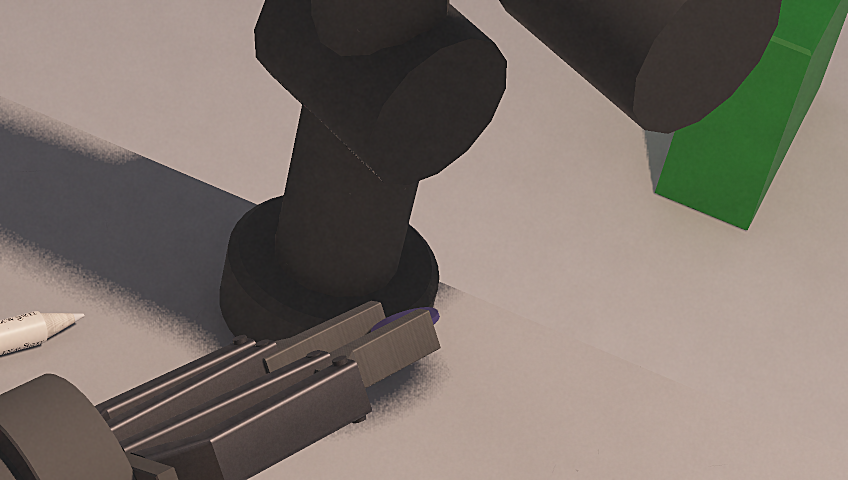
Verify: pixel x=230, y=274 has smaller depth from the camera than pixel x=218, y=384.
nope

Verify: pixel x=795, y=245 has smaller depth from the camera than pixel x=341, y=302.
nope

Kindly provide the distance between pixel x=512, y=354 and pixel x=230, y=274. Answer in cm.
About 13.1 centimeters, straight-line.

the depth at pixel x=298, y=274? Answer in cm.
Around 101.8 centimeters.

